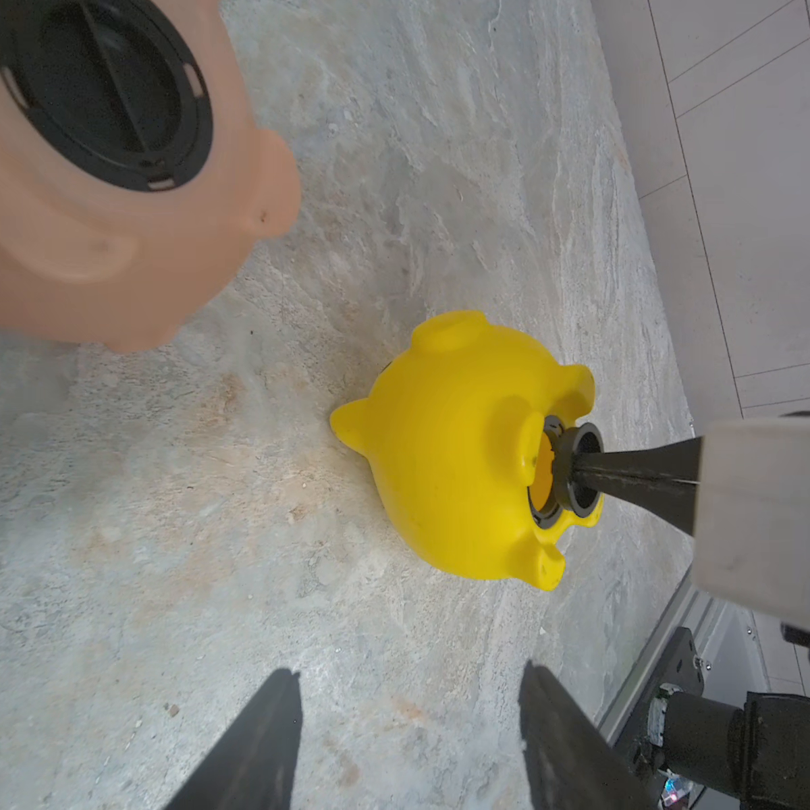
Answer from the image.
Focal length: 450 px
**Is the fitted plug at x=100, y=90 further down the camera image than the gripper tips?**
No.

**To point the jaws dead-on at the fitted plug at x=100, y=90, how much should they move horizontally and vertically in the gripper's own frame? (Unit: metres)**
Move 0.072 m left and 0.106 m up.

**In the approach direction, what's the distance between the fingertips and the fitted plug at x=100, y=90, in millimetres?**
64 mm more.

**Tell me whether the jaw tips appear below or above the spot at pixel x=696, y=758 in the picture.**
In the picture, the jaw tips are above the spot at pixel x=696, y=758.

